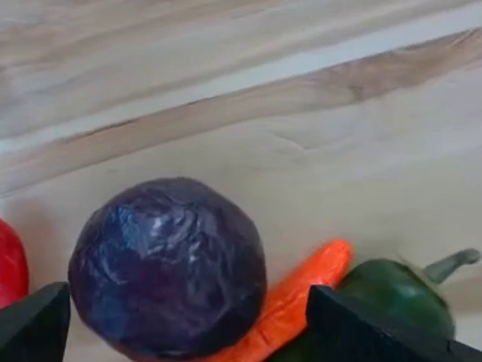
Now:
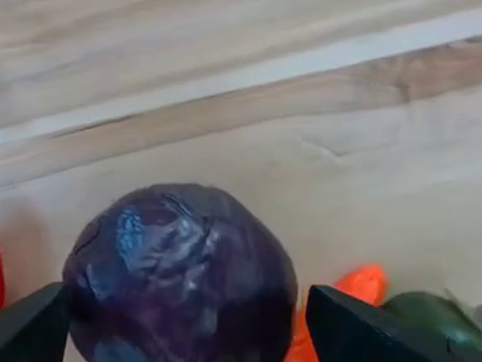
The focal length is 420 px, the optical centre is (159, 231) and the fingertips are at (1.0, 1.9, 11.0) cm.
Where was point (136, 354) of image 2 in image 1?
[142, 328]
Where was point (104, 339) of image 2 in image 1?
[113, 317]
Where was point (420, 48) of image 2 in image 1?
[369, 55]
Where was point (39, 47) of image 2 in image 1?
[48, 64]
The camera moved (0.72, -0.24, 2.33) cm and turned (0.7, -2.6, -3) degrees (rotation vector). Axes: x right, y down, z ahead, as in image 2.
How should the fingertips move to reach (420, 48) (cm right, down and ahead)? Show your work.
Same point in image 1: (369, 55)
Lens distortion: small
Corrected for the turn = (369, 55) rotated by (-0.7, 2.6, 3) degrees = (401, 69)
Shift in y = 69 - 48 = 21 px
Pixels from centre = 69 - 231 = -162 px
Depth = (focal length * move down - pixels from centre * move ahead) / shift = (420 * (-0.24) - (-162) * 2.33) / 21 = (-100.8 - (-377.46)) / 21 = 276.66 / 21 = 13.2 cm
Right of the camera: about 8.4 cm
Down from the camera: about -5.8 cm
From the fingertips = (right, down, depth) - fingertips = (8.4, -5.8, 13.2) - (1.0, 1.9, 11.0) = (7.4, -7.7, 2.2) cm
Between the fingers? no
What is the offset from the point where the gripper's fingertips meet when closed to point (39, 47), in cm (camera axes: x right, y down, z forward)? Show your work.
Same point in image 1: (48, 64)
Lens distortion: small
Corrected for the turn = (48, 64) rotated by (-0.7, 2.6, 3) degrees = (77, 67)
Shift in x = 77 - 39 = 38 px
Pixels from centre = 77 - 159 = -82 px
Depth = (focal length * move right - pixels from centre * move ahead) / shift = (420 * 0.72 - (-82) * 2.33) / 38 = (302.4 - (-191.06)) / 38 = 493.46 / 38 = 13.0 cm
Right of the camera = (x - centre x) * depth / focal length = (39 - 159) * 13.0 / 420 = -3.7 cm
Down from the camera = (y - centre y) * depth / focal length = (47 - 231) * 13.0 / 420 = -5.7 cm
From the fingertips = (right, down, depth) - fingertips = (-3.7, -5.7, 13.0) - (1.0, 1.9, 11.0) = (-4.7, -7.6, 2.0) cm
Between the fingers? no
